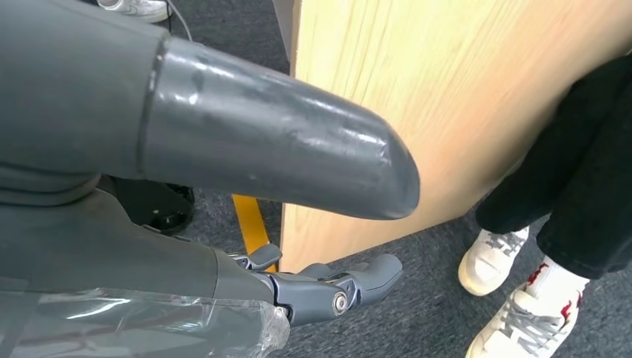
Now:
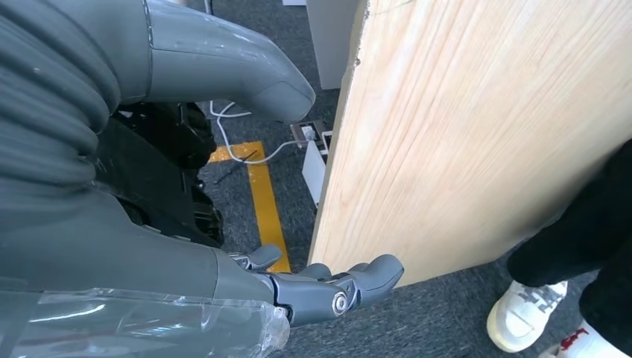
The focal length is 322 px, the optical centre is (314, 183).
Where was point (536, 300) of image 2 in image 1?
[502, 245]
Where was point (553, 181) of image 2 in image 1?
[510, 125]
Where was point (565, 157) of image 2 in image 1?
[519, 98]
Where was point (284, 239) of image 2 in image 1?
[259, 209]
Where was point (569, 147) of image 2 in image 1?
[521, 87]
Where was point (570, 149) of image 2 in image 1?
[523, 89]
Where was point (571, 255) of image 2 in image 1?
[530, 198]
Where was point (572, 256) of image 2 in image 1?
[530, 198]
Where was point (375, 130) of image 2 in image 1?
[331, 64]
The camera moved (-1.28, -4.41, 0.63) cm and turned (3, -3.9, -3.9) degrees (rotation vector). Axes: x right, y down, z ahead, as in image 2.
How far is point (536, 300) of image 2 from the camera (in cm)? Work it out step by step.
Same point in image 1: (502, 245)
Lens distortion: small
Corrected for the turn = (502, 245) rotated by (-3, 3.9, 3.9) degrees = (530, 280)
Parallax in y = 280 - 300 = -20 px
Pixels from centre = 280 - 183 = 97 px
Depth = (focal length * move down - pixels from centre * move ahead) / parallax = (322 * (-4.41) - 97 * 0.63) / (-20) = (-1420.02 - 61.11) / (-20) = -1481.13 / (-20) = 74.1 cm
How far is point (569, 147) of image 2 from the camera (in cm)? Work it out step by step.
Same point in image 1: (521, 87)
Lens distortion: small
Corrected for the turn = (521, 87) rotated by (-3, 3.9, 3.9) degrees = (556, 116)
Parallax in y = 116 - 147 = -31 px
Pixels from centre = 116 - 183 = -67 px
Depth = (focal length * move down - pixels from centre * move ahead) / parallax = (322 * (-4.41) - (-67) * 0.63) / (-31) = (-1420.02 - (-42.21)) / (-31) = -1377.81 / (-31) = 44.4 cm
